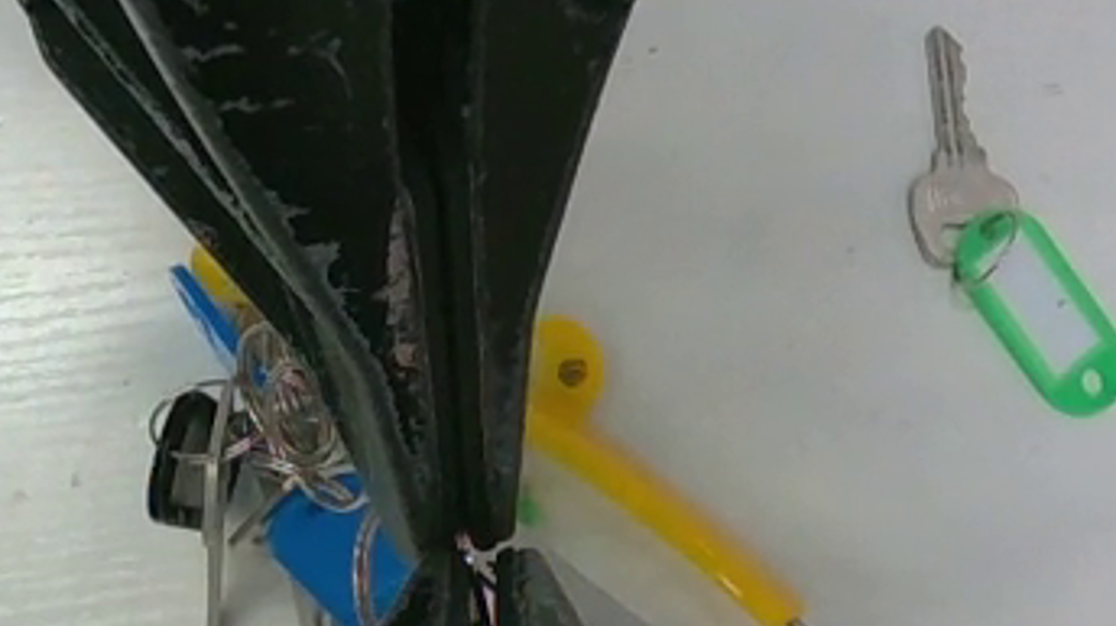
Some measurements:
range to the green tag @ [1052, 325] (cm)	26.4
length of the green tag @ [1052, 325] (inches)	1.8
